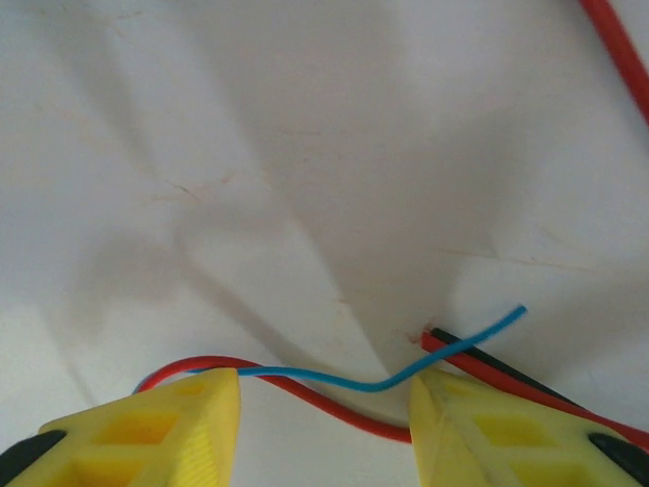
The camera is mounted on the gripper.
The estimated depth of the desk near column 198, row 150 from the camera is 105 mm.
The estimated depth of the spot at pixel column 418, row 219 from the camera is 87 mm.
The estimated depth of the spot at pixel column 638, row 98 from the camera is 69 mm.
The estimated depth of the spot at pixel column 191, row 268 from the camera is 112 mm.
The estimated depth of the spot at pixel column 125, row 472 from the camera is 60 mm.
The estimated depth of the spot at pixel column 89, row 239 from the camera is 125 mm.
